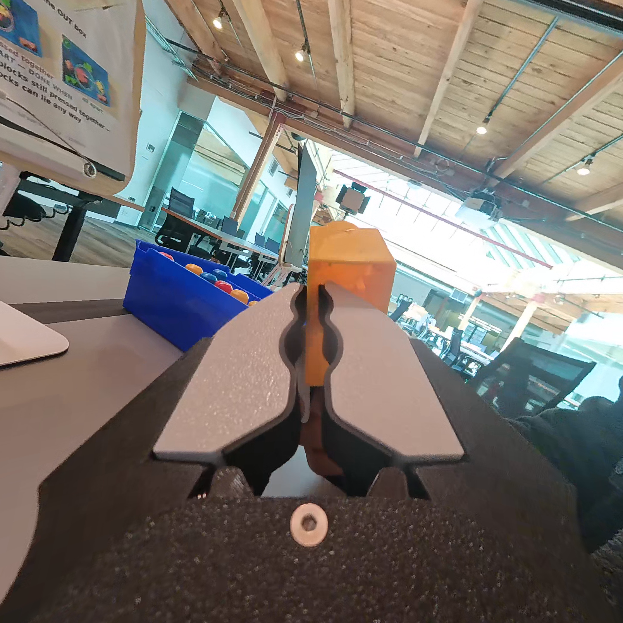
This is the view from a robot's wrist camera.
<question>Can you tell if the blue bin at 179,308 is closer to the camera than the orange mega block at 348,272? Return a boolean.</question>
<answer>False</answer>
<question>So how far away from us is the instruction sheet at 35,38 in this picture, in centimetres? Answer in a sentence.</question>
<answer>The instruction sheet at 35,38 is at a depth of 24.0 cm.</answer>
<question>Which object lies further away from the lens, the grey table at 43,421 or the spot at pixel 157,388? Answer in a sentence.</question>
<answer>As for the grey table at 43,421 and the spot at pixel 157,388, the farther away is the grey table at 43,421.</answer>
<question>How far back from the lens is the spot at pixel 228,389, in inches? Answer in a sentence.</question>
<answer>From the viewpoint of this photo, the spot at pixel 228,389 is 3.0 in away.</answer>
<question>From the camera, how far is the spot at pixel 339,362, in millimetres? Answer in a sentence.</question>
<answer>From the lens, the spot at pixel 339,362 is about 86 mm away.</answer>
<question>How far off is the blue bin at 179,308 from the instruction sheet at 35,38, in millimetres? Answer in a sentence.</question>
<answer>The segment joining the instruction sheet at 35,38 and the blue bin at 179,308 has a length of 273 mm.</answer>
